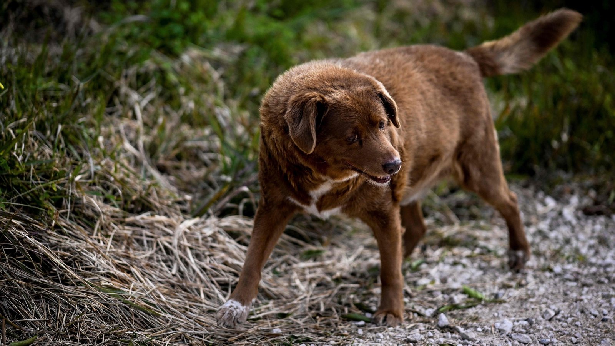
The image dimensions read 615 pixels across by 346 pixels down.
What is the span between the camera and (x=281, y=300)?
4.01 meters

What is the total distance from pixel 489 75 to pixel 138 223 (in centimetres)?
304

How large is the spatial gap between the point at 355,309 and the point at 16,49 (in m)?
3.30

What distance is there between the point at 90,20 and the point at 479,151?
3950mm

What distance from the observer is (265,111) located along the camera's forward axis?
11.4ft

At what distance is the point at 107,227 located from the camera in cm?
397

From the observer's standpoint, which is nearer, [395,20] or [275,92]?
[275,92]

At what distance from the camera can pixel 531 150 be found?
19.2ft

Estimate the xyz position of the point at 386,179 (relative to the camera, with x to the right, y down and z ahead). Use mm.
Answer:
(458, 37, 3307)

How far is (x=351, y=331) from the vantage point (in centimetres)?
368

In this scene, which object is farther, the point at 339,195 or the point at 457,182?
the point at 457,182

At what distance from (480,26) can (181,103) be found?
4.64 meters

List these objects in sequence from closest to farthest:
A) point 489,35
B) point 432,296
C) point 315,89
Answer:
point 315,89 < point 432,296 < point 489,35

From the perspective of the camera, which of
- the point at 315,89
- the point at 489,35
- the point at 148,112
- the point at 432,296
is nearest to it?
the point at 315,89

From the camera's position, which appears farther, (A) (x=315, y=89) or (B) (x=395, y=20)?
(B) (x=395, y=20)

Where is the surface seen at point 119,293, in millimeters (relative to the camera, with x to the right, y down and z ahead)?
(-1110, 712, 3387)

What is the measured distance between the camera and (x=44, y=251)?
3395mm

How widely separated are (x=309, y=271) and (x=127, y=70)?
2.62m

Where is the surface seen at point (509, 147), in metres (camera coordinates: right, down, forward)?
(2.07, -0.26, 5.89)

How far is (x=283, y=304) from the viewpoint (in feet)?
13.1

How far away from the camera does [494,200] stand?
4.56 m

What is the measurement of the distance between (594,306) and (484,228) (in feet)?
5.21

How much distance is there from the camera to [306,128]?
311cm
